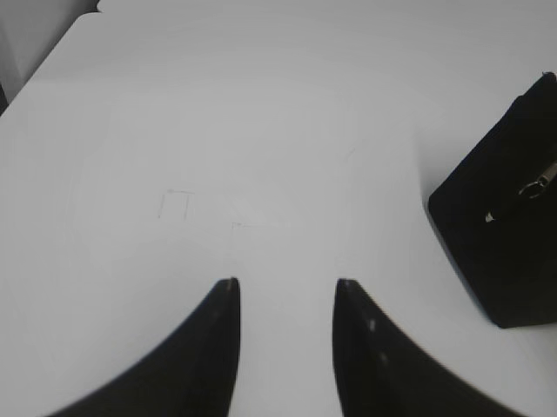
how far in front of the tool tip is the bag at <505, 234>, along the approach
In centimeters, please. 17.4
left or right of the jaws: the bag at <505, 234> right
